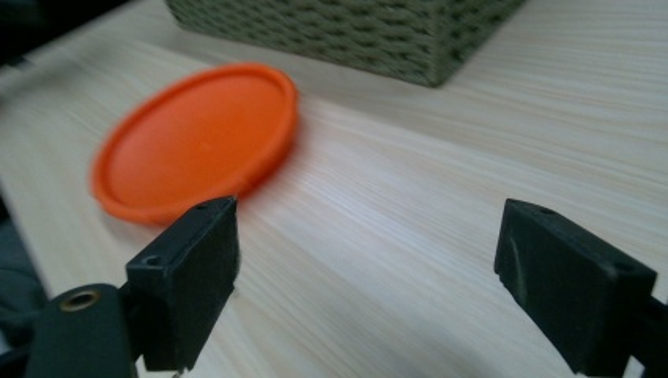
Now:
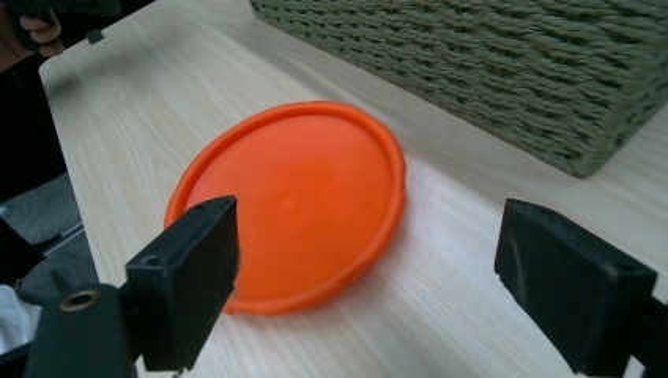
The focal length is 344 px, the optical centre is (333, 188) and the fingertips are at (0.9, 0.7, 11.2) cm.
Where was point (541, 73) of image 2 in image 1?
[384, 4]
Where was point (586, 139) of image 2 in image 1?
[427, 50]
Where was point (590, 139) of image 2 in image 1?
[429, 49]
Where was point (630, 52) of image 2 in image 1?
out of view
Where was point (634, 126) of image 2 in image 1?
[467, 44]
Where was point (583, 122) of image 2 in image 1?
[421, 36]
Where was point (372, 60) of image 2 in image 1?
[276, 37]
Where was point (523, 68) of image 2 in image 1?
[373, 4]
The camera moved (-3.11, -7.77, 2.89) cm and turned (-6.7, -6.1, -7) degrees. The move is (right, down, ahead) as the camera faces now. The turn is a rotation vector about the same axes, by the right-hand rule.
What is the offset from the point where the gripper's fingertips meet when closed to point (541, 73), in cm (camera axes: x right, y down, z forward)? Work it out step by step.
Same point in image 1: (384, 4)
Lens distortion: small
Corrected for the turn = (384, 4) rotated by (6.7, 6.1, 7) degrees = (455, -46)
Parallax in y = -46 - 73 = -119 px
Pixels from centre = -46 - 188 = -234 px
Depth = (focal length * move down - pixels from centre * move ahead) / parallax = (344 * (-7.77) - (-234) * 2.89) / (-119) = (-2672.88 - (-676.26)) / (-119) = -1996.62 / (-119) = 16.8 cm
Right of the camera ≈ 10.3 cm
Down from the camera ≈ -5.7 cm
Offset = (right, down, depth) - fingertips = (10.3, -5.7, 16.8) - (0.9, 0.7, 11.2) = (9.4, -6.4, 5.6) cm
Is that point where the fingertips would close? no
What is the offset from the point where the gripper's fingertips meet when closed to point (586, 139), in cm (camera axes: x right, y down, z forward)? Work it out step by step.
Same point in image 1: (427, 50)
Lens distortion: small
Corrected for the turn = (427, 50) rotated by (6.7, 6.1, 7) degrees = (495, 10)
Parallax in y = 10 - 139 = -129 px
Pixels from centre = 10 - 188 = -178 px
Depth = (focal length * move down - pixels from centre * move ahead) / parallax = (344 * (-7.77) - (-178) * 2.89) / (-129) = (-2672.88 - (-514.42)) / (-129) = -2158.46 / (-129) = 16.7 cm
Right of the camera = (x - centre x) * depth / focal length = (586 - 333) * 16.7 / 344 = 12.3 cm
Down from the camera = (y - centre y) * depth / focal length = (139 - 188) * 16.7 / 344 = -2.4 cm
Offset = (right, down, depth) - fingertips = (12.3, -2.4, 16.7) - (0.9, 0.7, 11.2) = (11.4, -3.1, 5.5) cm
Is that point where the fingertips would close? no
